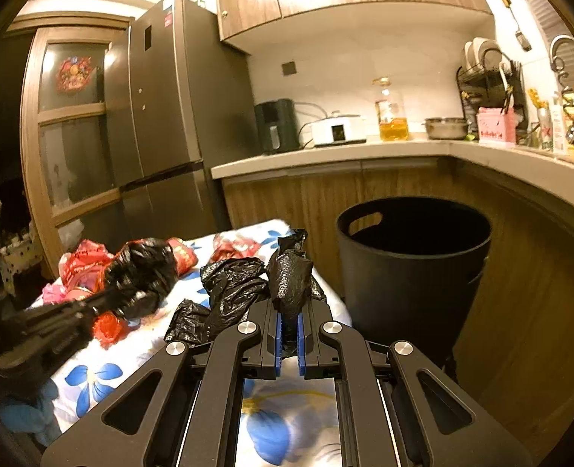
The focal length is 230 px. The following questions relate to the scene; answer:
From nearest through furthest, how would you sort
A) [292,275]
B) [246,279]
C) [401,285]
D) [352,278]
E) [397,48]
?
[292,275] → [246,279] → [401,285] → [352,278] → [397,48]

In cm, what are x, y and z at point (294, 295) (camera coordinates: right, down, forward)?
(0.4, 2.9, 10.6)

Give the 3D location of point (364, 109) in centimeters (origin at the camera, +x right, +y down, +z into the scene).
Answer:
(45.1, -71.9, 114.1)

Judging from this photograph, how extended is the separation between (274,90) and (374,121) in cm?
65.4

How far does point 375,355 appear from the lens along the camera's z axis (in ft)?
0.233

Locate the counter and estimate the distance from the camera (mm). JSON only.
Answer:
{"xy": [329, 156], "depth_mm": 794}

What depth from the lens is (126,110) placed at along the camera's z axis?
2.856 feet

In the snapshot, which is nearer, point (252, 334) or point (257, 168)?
point (252, 334)

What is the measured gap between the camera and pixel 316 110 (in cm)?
122.4

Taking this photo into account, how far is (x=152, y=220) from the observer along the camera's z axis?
108.1 cm

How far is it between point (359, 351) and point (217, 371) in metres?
0.047

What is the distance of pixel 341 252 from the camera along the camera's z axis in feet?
0.921

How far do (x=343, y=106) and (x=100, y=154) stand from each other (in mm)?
1583

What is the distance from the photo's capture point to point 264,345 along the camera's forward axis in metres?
0.078

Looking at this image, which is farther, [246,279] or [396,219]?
[396,219]

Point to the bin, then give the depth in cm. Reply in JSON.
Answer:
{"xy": [411, 266], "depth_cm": 19.1}

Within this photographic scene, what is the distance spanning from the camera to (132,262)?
0.181 m

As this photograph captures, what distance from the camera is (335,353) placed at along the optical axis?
0.239 feet
